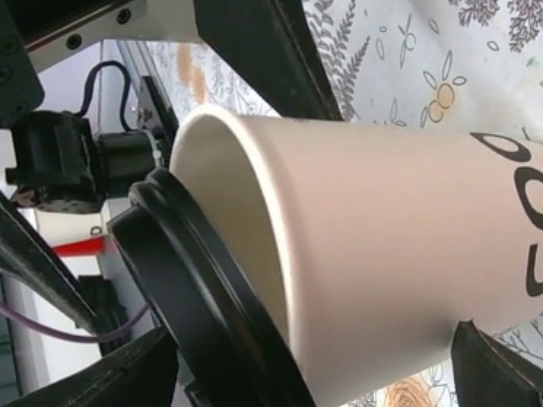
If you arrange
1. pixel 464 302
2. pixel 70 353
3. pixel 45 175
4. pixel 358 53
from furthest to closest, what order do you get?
1. pixel 70 353
2. pixel 45 175
3. pixel 358 53
4. pixel 464 302

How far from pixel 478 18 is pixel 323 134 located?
0.350ft

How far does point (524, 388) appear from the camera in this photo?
0.095 m

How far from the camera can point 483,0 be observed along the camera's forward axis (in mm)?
203

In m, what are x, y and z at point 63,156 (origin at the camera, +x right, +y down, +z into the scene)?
(-0.175, -0.038, 0.507)

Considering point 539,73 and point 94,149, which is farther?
point 94,149

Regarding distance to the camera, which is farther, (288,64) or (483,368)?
(288,64)

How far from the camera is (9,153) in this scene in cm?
48.6

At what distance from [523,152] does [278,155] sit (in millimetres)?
88

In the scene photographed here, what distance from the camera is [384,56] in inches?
10.11

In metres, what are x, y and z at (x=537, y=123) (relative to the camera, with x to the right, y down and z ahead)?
(0.088, -0.027, 0.185)

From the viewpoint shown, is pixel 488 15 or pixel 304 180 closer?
pixel 304 180

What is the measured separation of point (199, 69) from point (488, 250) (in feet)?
1.213

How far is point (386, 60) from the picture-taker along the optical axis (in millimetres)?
256

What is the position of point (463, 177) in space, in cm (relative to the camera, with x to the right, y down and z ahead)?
(4.9, -0.7, 14.4)

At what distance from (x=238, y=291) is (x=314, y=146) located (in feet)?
0.118

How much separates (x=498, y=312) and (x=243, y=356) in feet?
0.246

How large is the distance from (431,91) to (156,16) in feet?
0.820

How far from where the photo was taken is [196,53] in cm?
47.6

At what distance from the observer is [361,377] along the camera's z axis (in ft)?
0.424

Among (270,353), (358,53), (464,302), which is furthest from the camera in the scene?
(358,53)

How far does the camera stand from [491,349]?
11.9 centimetres

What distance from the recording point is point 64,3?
7.86 inches
